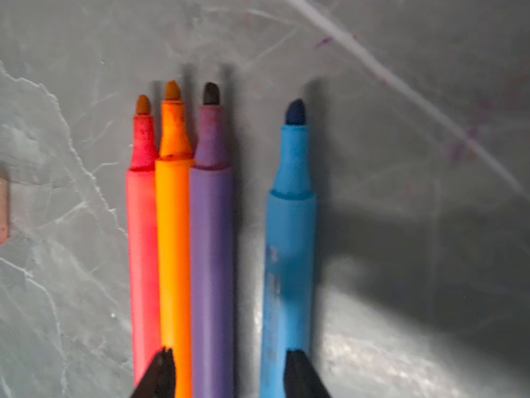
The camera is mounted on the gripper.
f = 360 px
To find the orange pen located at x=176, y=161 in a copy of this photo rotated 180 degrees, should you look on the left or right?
Right.
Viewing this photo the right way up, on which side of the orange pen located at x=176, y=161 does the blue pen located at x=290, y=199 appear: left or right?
Right.
